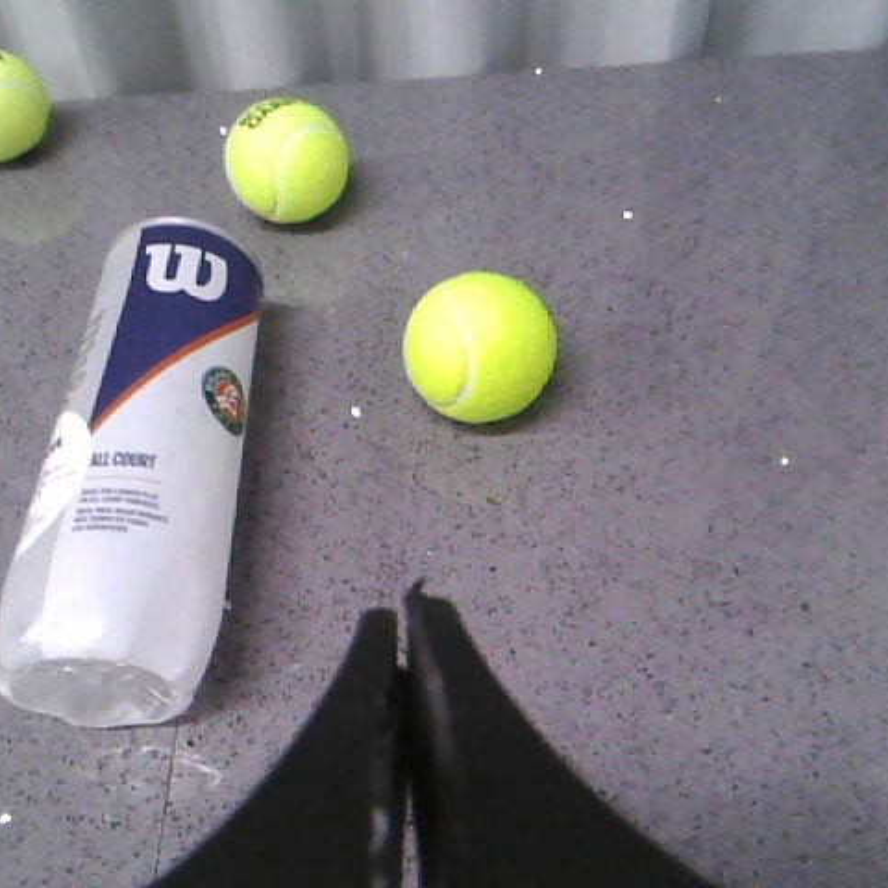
Q: Can I get the width of the can at x=111, y=602 in m? A rough figure will do. Digits only.
A: 0.07
Q: Length of the can at x=111, y=602 (longest side) in m? A rough figure will do. Digits only.
A: 0.21
